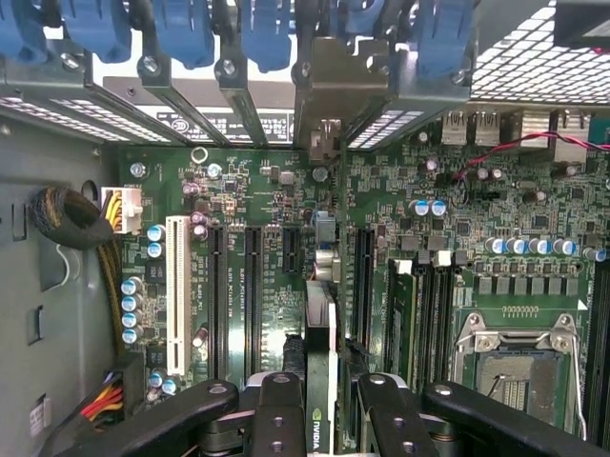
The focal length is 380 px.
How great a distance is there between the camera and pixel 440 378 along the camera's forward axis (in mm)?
220

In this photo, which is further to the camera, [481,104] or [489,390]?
[489,390]

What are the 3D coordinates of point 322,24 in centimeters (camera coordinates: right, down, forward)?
(0.5, -5.2, 9.3)

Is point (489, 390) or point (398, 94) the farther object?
point (489, 390)

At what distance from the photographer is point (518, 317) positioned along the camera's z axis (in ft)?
0.721

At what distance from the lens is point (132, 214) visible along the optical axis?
19.2 cm

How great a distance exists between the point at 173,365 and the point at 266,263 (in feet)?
0.243

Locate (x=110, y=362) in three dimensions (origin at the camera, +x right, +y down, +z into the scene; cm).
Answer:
(-11.0, 7.3, 21.0)

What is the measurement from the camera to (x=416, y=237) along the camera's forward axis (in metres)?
0.212

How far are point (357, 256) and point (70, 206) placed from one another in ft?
0.467

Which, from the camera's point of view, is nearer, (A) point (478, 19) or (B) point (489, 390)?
(A) point (478, 19)

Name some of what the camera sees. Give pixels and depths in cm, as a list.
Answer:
- motherboard [238,181]: 20.8 cm

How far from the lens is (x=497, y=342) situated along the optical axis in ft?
0.719

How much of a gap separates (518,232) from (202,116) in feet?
0.605

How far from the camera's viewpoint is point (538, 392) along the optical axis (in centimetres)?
22.3

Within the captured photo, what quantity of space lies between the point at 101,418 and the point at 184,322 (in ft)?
0.191

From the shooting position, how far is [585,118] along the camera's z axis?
0.601 feet

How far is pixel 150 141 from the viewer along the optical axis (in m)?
0.191
